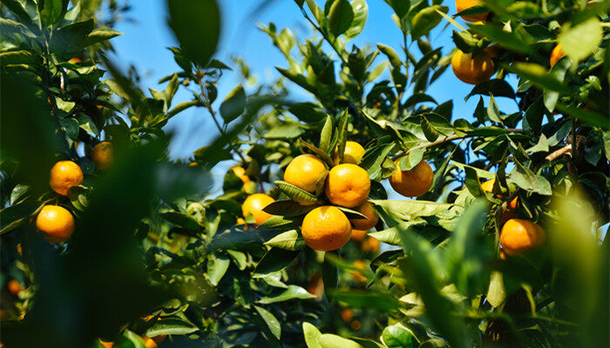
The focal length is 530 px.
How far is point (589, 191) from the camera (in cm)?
70.0
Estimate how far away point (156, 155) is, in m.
0.249
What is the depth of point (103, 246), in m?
0.252
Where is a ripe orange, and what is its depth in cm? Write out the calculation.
Location: (326, 229)
Edges: (301, 229), (350, 228)
Apparent span = √((350 - 301)² + (229 - 228)²) = 49 px
True span ≈ 6.4 cm
Distance = focal length × true span / apparent span = 530 × 6.4 / 49 = 69.2 cm
